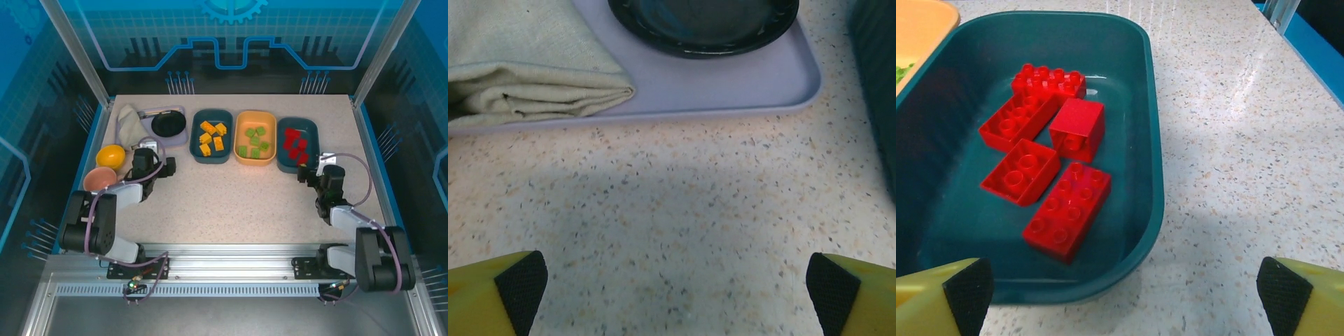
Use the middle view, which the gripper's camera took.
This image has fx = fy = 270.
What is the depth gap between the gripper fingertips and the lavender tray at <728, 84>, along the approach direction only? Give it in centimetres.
Around 13.3 centimetres to go.
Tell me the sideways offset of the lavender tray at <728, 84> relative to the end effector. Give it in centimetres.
Just about 3.7 centimetres right.
